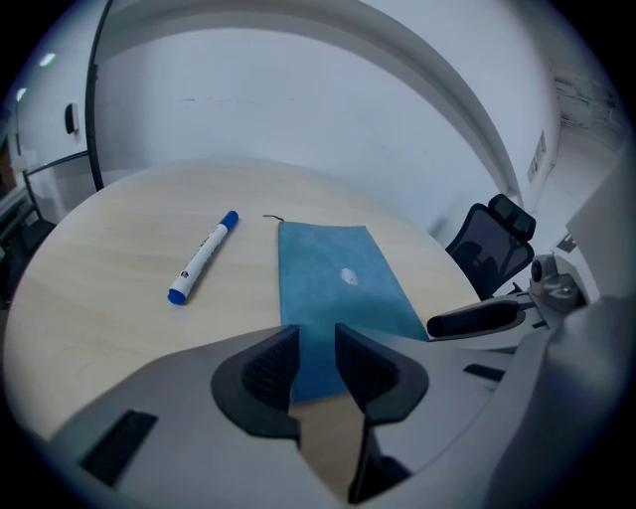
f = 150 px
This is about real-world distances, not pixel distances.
Going straight from pixel (409, 161) to pixel (260, 159) covers 79.4 cm.
Going straight from pixel (203, 162) to pixel (439, 231) covers 165.8 cm.
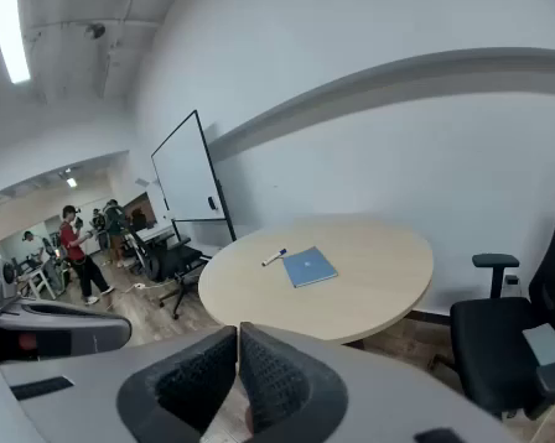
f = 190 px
Going straight from pixel (283, 134) to pixel (281, 89) covers 31.9 cm.
Going straight from pixel (253, 168) to pixel (141, 306) covers 222.5 cm.
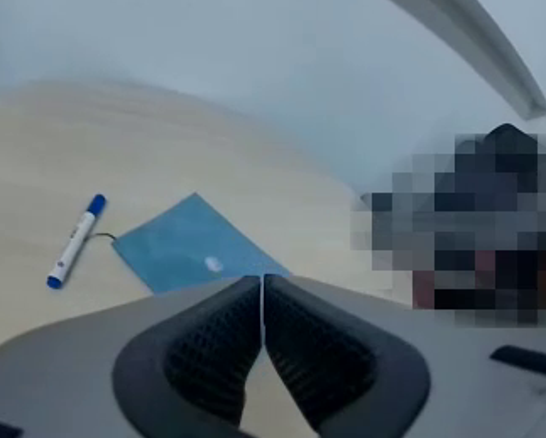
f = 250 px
Going straight from pixel (330, 252) to pixel (362, 186) covers 93.6 cm.
Going straight from pixel (70, 80) to pixel (389, 125) covers 129.3 cm.
